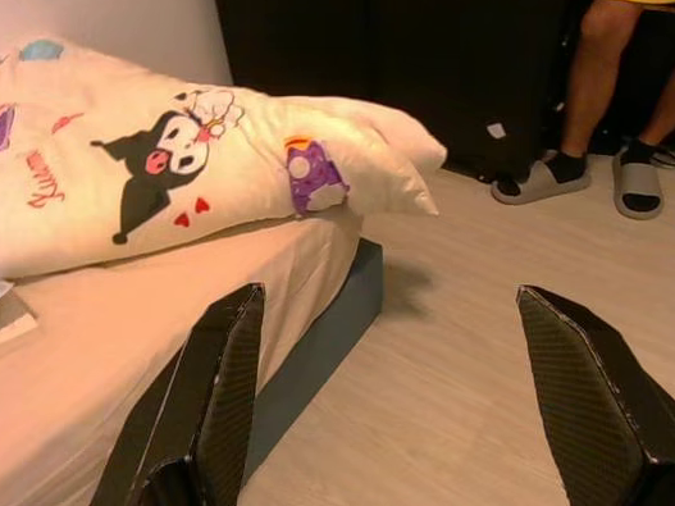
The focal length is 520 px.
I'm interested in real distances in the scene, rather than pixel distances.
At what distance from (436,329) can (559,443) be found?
1.009 m

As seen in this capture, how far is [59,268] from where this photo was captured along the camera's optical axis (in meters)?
0.709

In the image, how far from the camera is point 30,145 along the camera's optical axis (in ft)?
2.975

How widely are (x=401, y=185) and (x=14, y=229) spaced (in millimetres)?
516

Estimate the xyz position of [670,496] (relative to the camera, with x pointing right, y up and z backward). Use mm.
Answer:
(43, -32, -69)

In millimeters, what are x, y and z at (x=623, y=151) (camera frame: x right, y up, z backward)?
(769, 272, -1385)

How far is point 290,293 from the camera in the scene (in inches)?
29.82

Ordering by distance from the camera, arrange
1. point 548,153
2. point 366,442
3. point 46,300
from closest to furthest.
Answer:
point 46,300, point 366,442, point 548,153

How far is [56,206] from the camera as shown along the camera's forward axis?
0.700m

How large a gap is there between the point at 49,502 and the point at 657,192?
4.477ft

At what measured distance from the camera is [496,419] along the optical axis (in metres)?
0.930

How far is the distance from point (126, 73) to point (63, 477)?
0.792 metres

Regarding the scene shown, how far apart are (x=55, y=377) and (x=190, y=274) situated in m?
0.194

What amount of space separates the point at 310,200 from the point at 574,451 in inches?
26.65

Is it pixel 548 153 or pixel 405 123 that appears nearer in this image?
pixel 405 123

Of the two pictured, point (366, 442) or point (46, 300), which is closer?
point (46, 300)

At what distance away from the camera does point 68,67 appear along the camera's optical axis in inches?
42.77

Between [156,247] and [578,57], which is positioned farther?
[578,57]

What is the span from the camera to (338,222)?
0.814 m

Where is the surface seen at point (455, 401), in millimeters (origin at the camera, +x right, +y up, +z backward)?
(215, -270, -963)

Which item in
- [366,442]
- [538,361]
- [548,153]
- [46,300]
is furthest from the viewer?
[548,153]

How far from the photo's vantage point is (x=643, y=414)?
2.88 inches

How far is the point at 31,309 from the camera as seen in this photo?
2.160 feet
